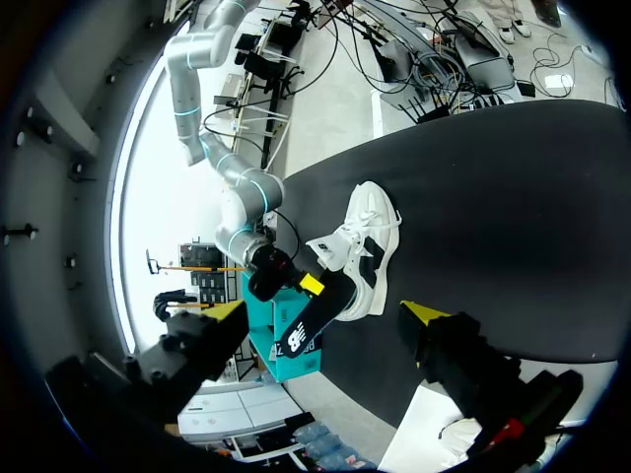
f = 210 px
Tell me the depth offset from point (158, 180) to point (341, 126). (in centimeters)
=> -63 cm
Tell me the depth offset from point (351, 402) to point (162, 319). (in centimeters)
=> 35 cm
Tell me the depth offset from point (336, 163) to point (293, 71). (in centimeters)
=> 223 cm
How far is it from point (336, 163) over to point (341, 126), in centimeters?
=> 144 cm
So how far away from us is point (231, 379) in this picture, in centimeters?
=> 263 cm
